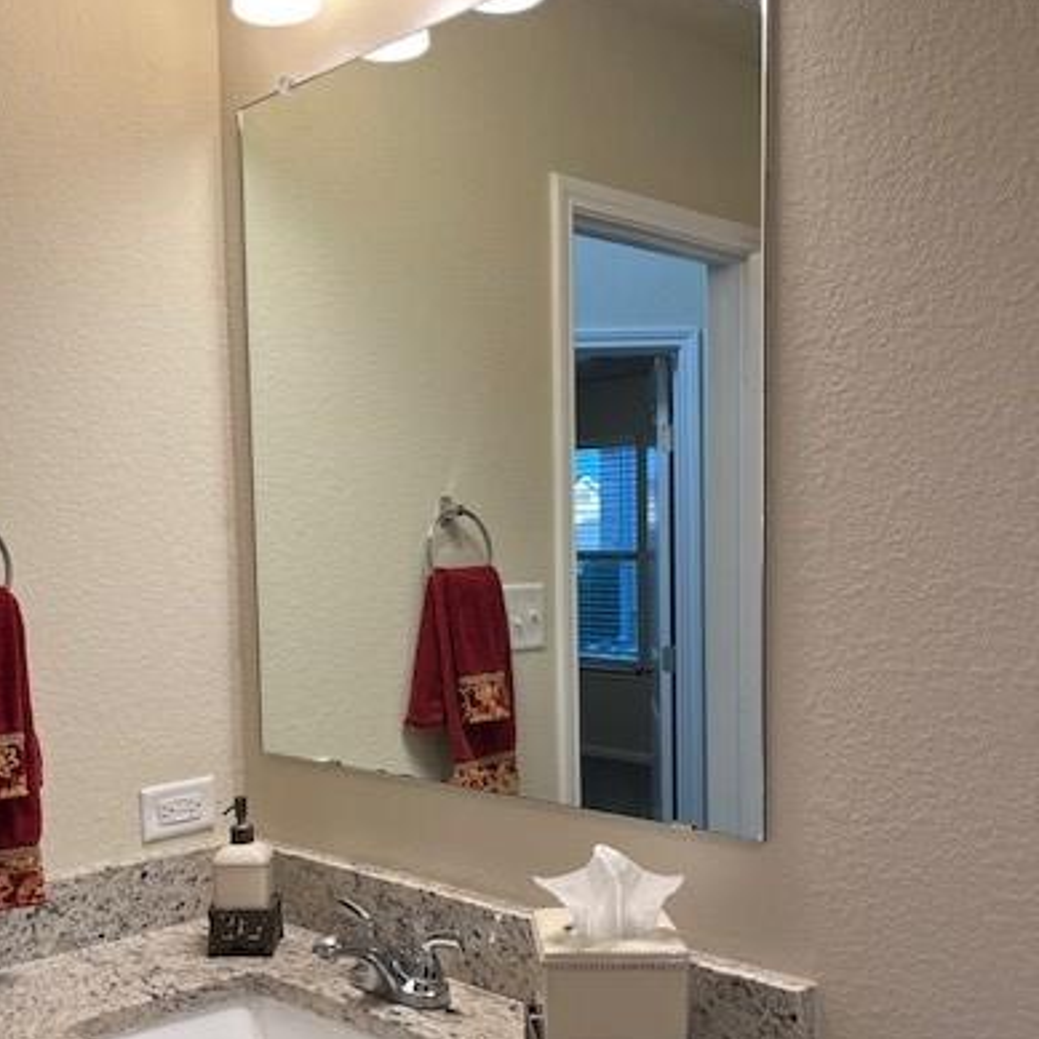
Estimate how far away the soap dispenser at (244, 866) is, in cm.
160.4
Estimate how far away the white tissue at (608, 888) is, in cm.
117.5
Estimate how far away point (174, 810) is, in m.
1.742
